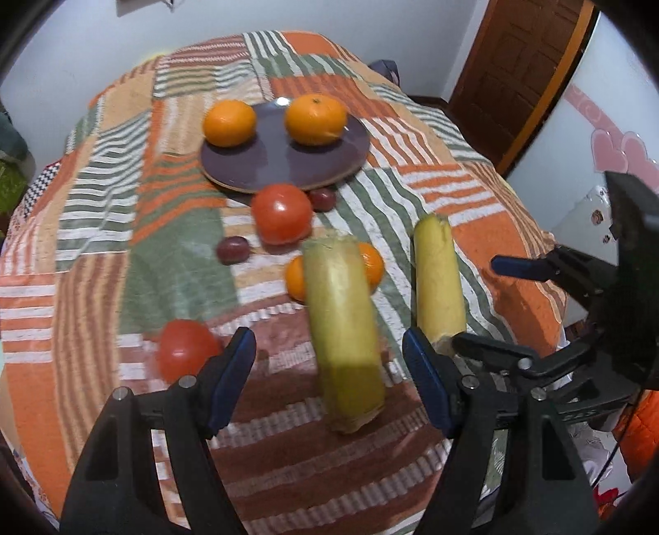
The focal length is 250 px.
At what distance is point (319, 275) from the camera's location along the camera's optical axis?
136mm

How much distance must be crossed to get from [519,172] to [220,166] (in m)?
1.337

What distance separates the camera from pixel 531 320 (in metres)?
0.189

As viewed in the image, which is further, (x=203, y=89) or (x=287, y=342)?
(x=203, y=89)

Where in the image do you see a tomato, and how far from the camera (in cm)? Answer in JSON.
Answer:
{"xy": [282, 214], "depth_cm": 17.4}

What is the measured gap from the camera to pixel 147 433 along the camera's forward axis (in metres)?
0.053

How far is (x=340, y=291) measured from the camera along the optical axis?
0.131 metres

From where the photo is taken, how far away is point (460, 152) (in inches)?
12.44

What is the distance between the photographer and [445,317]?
149 mm

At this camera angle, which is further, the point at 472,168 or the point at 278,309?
the point at 472,168

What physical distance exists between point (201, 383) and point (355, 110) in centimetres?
36.7

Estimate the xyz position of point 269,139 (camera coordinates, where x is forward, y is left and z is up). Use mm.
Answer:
(266, 72, 149)

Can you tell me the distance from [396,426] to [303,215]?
0.155 m

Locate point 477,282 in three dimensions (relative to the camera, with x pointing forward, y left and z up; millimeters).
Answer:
(191, -126, -14)

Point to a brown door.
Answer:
(515, 74)

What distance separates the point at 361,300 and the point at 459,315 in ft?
0.238

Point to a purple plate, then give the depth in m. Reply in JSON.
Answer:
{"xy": [280, 165], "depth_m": 0.247}

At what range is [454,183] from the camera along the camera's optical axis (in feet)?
0.874

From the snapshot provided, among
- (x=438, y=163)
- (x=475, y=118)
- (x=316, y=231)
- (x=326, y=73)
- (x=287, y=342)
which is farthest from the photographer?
(x=475, y=118)

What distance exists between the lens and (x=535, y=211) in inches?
36.54
